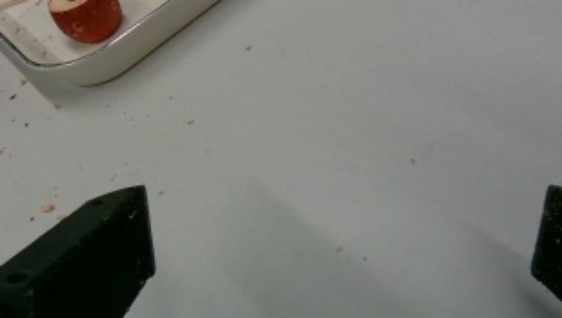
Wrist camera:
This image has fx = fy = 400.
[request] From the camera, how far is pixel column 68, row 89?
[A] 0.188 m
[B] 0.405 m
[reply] A
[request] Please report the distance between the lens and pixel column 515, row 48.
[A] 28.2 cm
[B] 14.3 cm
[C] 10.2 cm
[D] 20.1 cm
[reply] B
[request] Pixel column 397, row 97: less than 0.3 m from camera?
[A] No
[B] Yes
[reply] B
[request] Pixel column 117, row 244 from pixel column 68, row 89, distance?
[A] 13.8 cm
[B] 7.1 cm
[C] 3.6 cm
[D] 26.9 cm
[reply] A
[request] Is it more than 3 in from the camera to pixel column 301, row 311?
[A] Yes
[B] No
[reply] A
